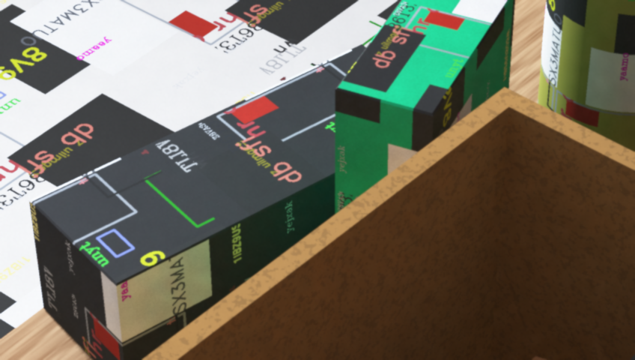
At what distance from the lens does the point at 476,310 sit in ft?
2.626

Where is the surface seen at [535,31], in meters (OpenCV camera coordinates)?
(0.121, -0.083, 1.072)

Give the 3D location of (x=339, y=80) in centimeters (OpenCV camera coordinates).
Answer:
(1.1, -4.8, 92.6)

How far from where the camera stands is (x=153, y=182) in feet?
2.849

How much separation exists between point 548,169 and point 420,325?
81mm

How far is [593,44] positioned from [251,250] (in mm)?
179

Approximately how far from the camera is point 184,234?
2.760ft

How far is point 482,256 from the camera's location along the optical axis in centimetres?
78.3

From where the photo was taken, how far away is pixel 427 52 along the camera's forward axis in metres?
0.767

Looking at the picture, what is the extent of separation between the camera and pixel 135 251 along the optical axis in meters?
0.833

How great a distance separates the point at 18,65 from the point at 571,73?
156.1cm

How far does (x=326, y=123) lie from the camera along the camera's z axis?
90.0 centimetres

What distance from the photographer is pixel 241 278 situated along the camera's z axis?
2.850 feet

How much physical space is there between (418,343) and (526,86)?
0.968 feet

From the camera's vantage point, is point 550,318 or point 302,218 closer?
point 550,318

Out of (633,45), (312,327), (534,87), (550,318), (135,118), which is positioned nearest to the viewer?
(312,327)

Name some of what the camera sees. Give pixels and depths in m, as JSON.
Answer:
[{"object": "box", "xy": [188, 216], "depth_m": 0.850}]

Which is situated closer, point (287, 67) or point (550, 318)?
point (550, 318)
